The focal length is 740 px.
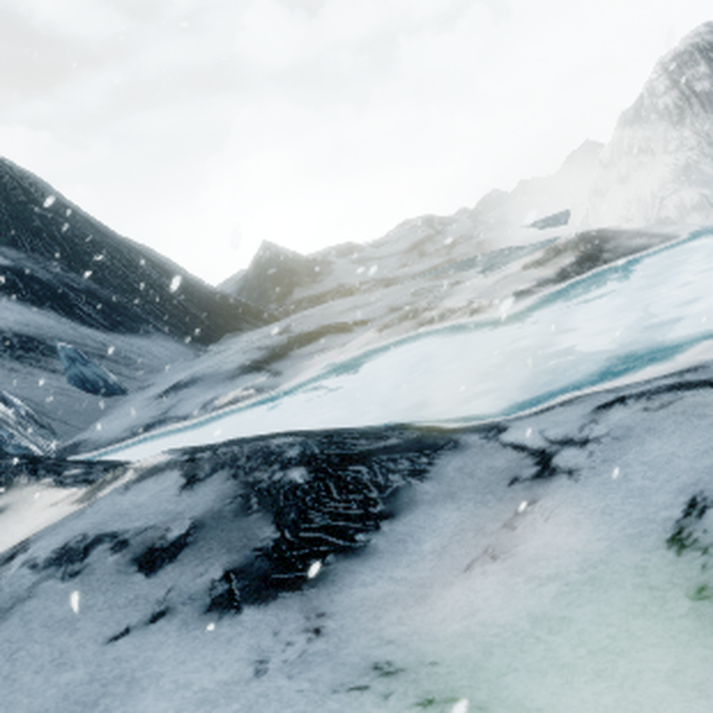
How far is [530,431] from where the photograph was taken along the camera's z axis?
6976mm

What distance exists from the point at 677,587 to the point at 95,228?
32.1 meters

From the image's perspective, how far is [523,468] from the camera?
6276 millimetres

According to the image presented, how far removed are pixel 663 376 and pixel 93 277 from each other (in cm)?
2621

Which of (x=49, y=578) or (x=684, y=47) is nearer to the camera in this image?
(x=49, y=578)

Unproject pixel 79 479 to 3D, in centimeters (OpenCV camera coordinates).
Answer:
(-370, 177, 1079)

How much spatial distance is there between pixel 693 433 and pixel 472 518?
1.87m

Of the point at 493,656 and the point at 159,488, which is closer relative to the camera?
the point at 493,656

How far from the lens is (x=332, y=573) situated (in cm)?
554

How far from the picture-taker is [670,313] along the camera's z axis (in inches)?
454

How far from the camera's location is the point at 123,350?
1020 inches

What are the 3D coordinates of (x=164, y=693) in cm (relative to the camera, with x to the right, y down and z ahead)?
(-117, 210, 460)

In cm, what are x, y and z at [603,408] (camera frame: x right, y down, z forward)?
(233, 49, 663)

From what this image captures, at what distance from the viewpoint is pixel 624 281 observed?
1571 centimetres

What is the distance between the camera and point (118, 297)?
29.9 meters

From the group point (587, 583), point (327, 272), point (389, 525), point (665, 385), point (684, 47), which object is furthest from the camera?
point (327, 272)

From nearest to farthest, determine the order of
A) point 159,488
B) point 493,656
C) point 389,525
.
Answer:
1. point 493,656
2. point 389,525
3. point 159,488

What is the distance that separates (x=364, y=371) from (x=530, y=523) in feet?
36.6

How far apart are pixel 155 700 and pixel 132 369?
21262 mm

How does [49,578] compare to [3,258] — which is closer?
[49,578]

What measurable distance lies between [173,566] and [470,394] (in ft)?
20.2

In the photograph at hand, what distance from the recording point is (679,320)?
10908 mm

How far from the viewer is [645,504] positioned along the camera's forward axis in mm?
4565
